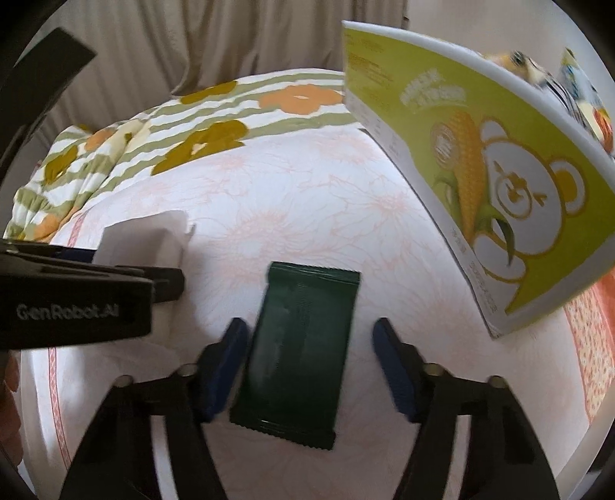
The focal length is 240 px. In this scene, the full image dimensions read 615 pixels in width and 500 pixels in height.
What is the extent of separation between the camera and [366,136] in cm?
22.2

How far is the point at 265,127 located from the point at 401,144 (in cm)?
53.7

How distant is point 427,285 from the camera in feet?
0.436

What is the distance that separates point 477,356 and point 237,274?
0.156 meters

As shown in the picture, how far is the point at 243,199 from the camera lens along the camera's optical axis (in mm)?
172

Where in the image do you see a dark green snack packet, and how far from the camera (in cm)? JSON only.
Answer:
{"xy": [300, 358], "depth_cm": 10.6}

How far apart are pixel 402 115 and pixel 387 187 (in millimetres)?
61

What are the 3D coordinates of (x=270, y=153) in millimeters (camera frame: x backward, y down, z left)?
(-204, -102, 36)

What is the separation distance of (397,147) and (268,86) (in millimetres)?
856

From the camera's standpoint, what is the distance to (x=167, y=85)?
0.791 metres

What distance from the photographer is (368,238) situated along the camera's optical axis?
151 mm

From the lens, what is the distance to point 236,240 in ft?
0.497

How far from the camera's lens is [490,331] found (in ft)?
0.371

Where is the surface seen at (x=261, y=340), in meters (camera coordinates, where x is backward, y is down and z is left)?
(-0.111, 0.039, 0.023)

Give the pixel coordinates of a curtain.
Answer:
(192,39)

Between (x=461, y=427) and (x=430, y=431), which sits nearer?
(x=430, y=431)

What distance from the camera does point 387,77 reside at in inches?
5.36

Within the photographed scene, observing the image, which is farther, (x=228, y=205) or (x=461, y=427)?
(x=228, y=205)

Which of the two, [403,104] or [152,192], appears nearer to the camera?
[403,104]
